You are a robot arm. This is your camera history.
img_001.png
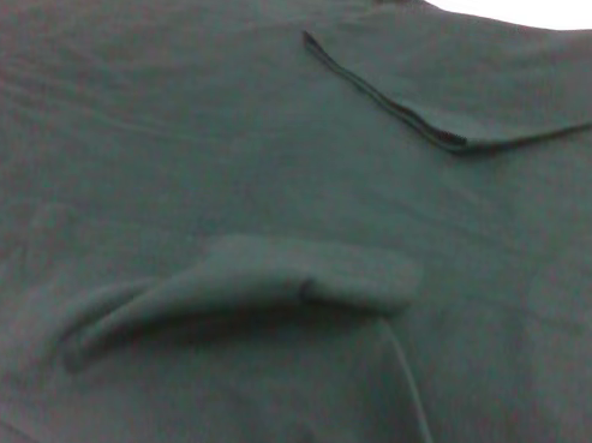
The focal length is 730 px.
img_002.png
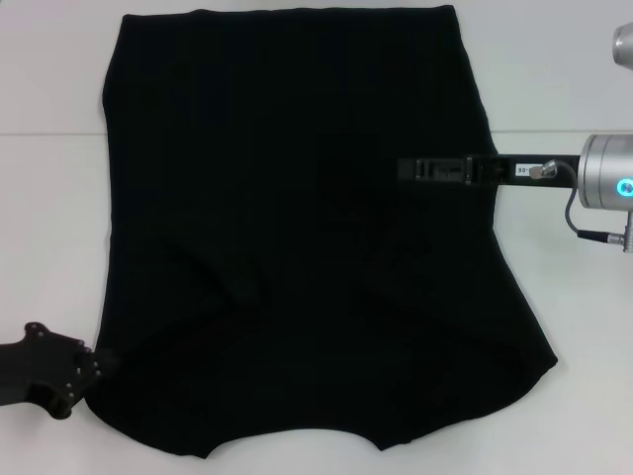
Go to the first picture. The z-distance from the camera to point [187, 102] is 0.436 meters.
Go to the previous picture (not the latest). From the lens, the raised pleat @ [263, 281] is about 0.305 meters away.
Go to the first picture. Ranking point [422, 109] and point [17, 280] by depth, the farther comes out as point [422, 109].
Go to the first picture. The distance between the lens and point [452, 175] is 0.377 meters.
